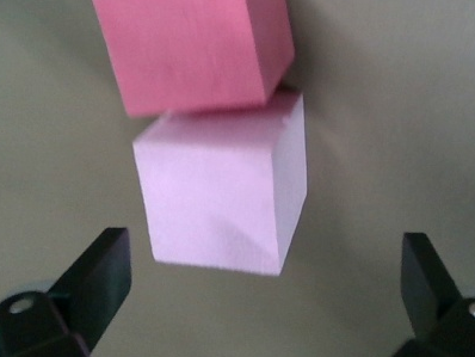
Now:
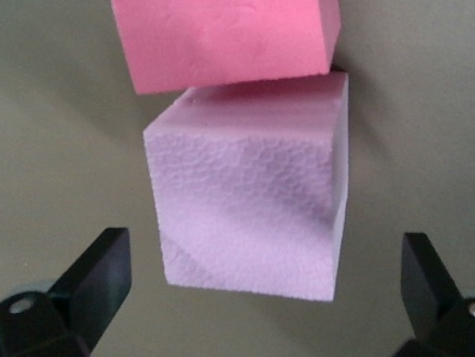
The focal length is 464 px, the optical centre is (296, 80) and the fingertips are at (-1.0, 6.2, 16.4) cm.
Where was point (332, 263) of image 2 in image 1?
[278, 244]
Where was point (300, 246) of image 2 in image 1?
[252, 232]
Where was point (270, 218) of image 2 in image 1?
[229, 211]
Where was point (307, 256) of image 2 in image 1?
[258, 240]
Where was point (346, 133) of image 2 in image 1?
[301, 135]
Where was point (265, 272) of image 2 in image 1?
[228, 252]
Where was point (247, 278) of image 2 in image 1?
[214, 256]
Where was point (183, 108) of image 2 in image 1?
[164, 123]
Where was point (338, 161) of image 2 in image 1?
[287, 164]
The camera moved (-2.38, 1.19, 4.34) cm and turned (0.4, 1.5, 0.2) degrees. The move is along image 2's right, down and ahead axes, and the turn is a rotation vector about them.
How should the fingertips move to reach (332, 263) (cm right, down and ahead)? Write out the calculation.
Same point in image 1: (278, 244)
Lens distortion: small
With the camera's turn undone = (278, 244) rotated by (-0.4, -1.5, -0.2) degrees = (266, 248)
Shift in x = 266 - 332 = -66 px
Pixels from centre = 266 - 296 = -30 px
Depth = (focal length * move right - pixels from centre * move ahead) / shift = (464 * (-2.38) - (-30) * 4.34) / (-66) = (-1104.32 - (-130.2)) / (-66) = -974.12 / (-66) = 14.8 cm
Right of the camera = (x - centre x) * depth / focal length = (332 - 296) * 14.8 / 464 = 1.1 cm
Down from the camera = (y - centre y) * depth / focal length = (263 - 80) * 14.8 / 464 = 5.8 cm
From the fingertips = (right, down, depth) - fingertips = (1.1, 5.8, 14.8) - (-1.0, 6.2, 16.4) = (2.1, -0.4, -1.6) cm
If I closed now, would that point be between the fingertips? maybe
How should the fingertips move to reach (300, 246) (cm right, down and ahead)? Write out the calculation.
Same point in image 1: (252, 232)
Lens distortion: small
With the camera's turn undone = (252, 232) rotated by (-0.4, -1.5, -0.2) degrees = (240, 236)
Shift in x = 240 - 300 = -60 px
Pixels from centre = 240 - 296 = -56 px
Depth = (focal length * move right - pixels from centre * move ahead) / shift = (464 * (-2.38) - (-56) * 4.34) / (-60) = (-1104.32 - (-243.04)) / (-60) = -861.28 / (-60) = 14.4 cm
Right of the camera = (x - centre x) * depth / focal length = (300 - 296) * 14.4 / 464 = 0.1 cm
Down from the camera = (y - centre y) * depth / focal length = (246 - 80) * 14.4 / 464 = 5.2 cm
From the fingertips = (right, down, depth) - fingertips = (0.1, 5.2, 14.4) - (-1.0, 6.2, 16.4) = (1.1, -1.0, -2.0) cm
If I closed now, would that point be between the fingertips? maybe
